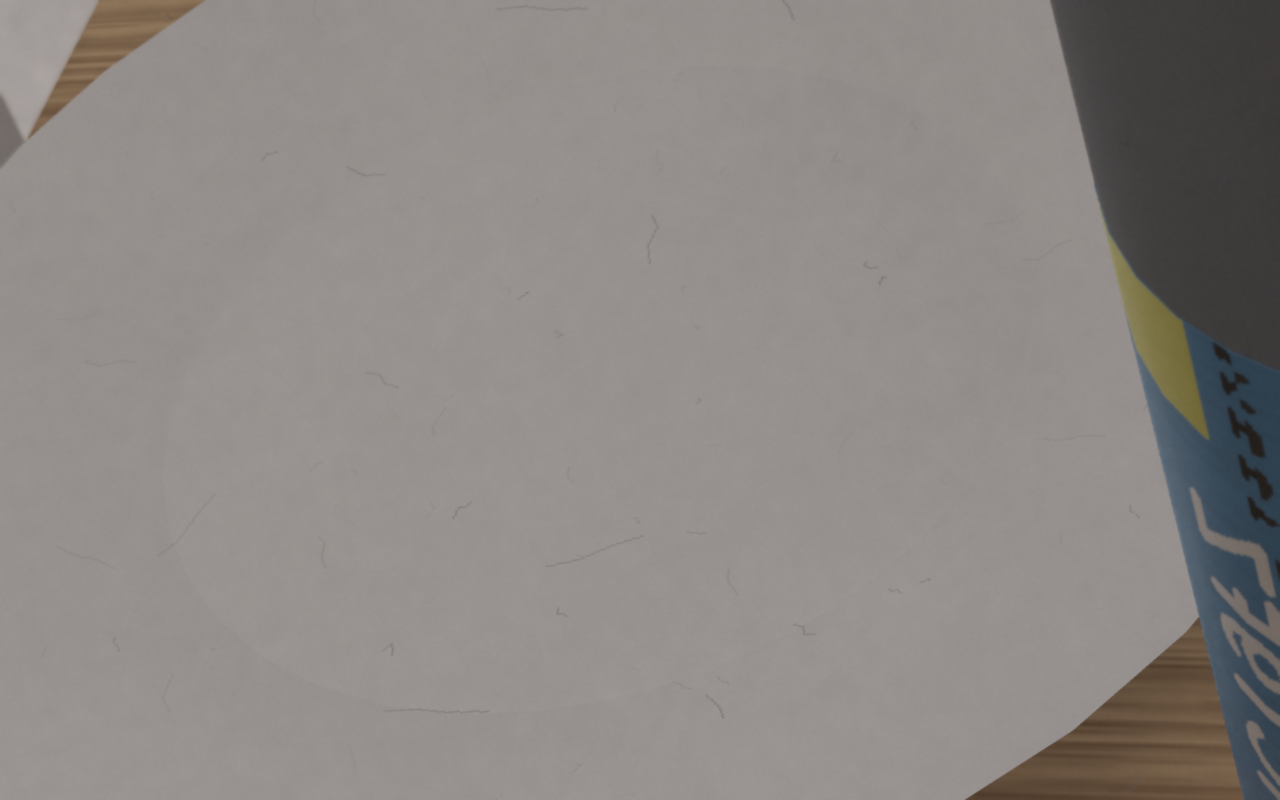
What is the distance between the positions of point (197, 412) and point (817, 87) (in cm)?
12.1

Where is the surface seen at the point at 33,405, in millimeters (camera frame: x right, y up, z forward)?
(-103, -1, 637)

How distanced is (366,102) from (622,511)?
0.121 meters

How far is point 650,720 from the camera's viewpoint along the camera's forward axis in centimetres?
55.4

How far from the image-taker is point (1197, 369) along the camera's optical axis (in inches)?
14.68

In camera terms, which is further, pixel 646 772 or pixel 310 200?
pixel 310 200

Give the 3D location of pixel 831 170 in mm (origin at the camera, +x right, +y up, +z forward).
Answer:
(32, 39, 636)

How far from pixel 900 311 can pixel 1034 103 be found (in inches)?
1.89

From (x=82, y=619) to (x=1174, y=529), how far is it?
0.175 metres

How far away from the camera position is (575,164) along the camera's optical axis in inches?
25.79

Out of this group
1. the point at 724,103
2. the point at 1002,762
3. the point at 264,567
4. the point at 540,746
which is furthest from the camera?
the point at 724,103

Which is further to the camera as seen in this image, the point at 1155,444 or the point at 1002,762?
the point at 1155,444

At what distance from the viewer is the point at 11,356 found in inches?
25.43

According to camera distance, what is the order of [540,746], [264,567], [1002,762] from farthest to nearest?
[264,567] > [540,746] > [1002,762]

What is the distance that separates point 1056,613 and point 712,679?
54 mm

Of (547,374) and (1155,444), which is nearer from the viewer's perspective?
(1155,444)

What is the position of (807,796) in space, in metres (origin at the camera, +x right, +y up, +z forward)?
(0.023, -0.056, 0.526)

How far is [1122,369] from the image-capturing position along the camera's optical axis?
576 mm

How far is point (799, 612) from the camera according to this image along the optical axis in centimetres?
56.5

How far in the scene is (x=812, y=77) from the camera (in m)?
0.655

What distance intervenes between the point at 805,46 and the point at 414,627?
0.138 m

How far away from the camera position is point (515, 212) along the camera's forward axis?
0.650 m

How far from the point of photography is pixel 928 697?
53.5 cm
